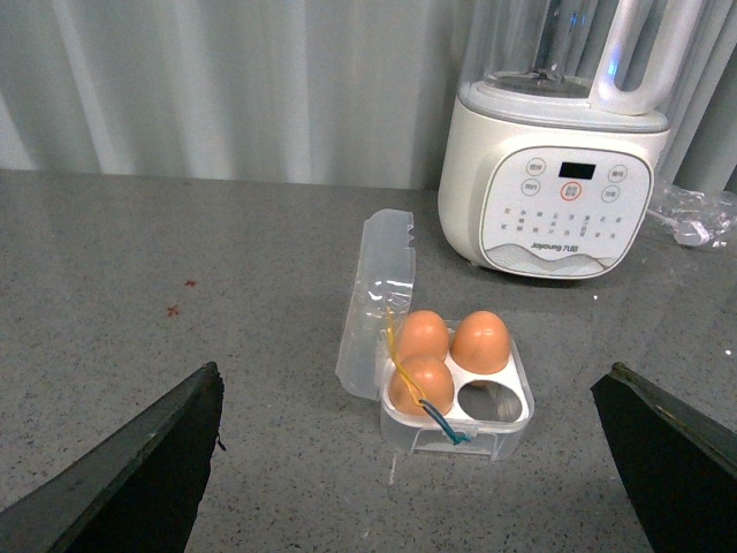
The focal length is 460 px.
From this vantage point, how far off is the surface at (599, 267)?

45.1 cm

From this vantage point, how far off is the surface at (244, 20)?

59.4 cm

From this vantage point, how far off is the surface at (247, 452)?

29.1 cm

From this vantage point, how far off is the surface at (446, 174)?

49.7 cm

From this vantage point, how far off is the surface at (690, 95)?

60.6 cm

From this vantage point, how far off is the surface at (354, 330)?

24.3 cm

